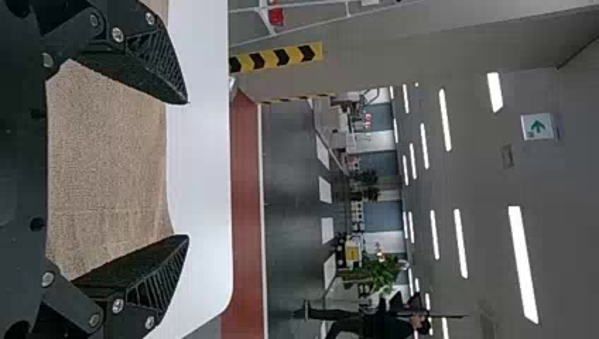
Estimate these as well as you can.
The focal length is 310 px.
What depth does the camera see the sign at 540,126 at? I need it in feet. Number only.
Answer:
9
Give an estimate of the distance between pixel 277,274 and the sign at 540,126. I need it in feet. Number only.
Answer:
10
Less than 50 ft from the camera: is that where pixel 312,180 is? (Y/N)
Answer:
Y
